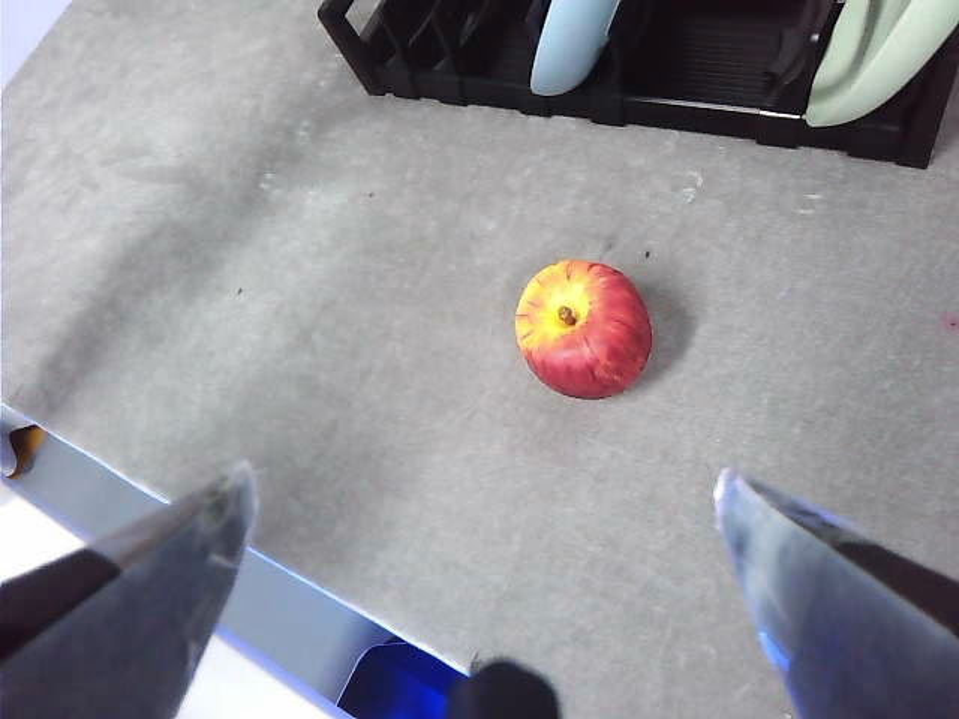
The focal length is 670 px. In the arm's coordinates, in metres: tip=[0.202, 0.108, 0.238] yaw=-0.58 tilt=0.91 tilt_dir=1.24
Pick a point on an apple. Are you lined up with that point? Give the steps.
Apple: pixel (585, 333)
Going straight down, the gripper lands at: (627, 632)
Error right in the picture ≈ -0.001 m
Error up in the picture ≈ 0.127 m
Picture right, in the arm's axes = (cos(yaw), sin(yaw)) = (cos(-0.58), sin(-0.58)) = (0.836, -0.548)
Picture up, in the arm's axes = (-sin(yaw), cos(yaw)) = (0.548, 0.836)
Move = error right · picture right + error up · picture up = -0.001 · (0.836, -0.548) + 0.127 · (0.548, 0.836) = (0.069, 0.107) m
Goal = tip + move = (0.202, 0.108) + (0.069, 0.107) = (0.271, 0.215) m
Length of the move = √(0.069² + 0.107²) = 0.127 m
Lined up (within 0.02 m)? 0.127 ≥ 0.02, so no
